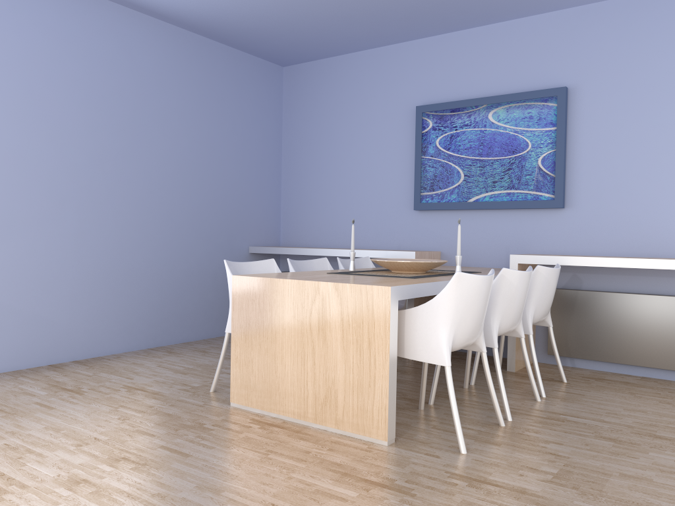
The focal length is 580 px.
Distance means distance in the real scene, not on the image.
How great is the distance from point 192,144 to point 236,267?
193cm

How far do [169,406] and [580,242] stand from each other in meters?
3.11

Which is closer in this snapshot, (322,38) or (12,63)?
(12,63)

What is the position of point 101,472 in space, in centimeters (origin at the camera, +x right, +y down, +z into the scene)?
(-92, 85, 228)

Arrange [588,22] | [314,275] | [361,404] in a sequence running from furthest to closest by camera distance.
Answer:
[588,22]
[314,275]
[361,404]

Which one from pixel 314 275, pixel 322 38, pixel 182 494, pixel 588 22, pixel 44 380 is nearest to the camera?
pixel 182 494

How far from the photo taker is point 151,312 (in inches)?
189

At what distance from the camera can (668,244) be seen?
402cm

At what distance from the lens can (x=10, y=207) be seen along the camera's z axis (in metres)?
3.88

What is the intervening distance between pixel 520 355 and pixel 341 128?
2.71 m

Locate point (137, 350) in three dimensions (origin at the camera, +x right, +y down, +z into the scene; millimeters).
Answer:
(-1612, 783, 4710)

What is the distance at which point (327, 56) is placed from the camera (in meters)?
5.68

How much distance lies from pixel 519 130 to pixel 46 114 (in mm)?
3472

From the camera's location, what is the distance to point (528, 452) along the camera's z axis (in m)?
2.57

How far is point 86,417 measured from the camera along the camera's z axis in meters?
2.96

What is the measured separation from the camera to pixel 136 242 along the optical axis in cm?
467

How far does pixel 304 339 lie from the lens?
2898mm

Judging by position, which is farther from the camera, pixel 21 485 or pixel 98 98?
pixel 98 98

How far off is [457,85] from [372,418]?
3.24 meters

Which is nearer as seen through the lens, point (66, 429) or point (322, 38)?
point (66, 429)

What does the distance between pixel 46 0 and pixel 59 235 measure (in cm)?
162

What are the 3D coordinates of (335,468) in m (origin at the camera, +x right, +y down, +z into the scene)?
(-0.01, 0.87, 2.35)

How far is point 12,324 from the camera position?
391cm
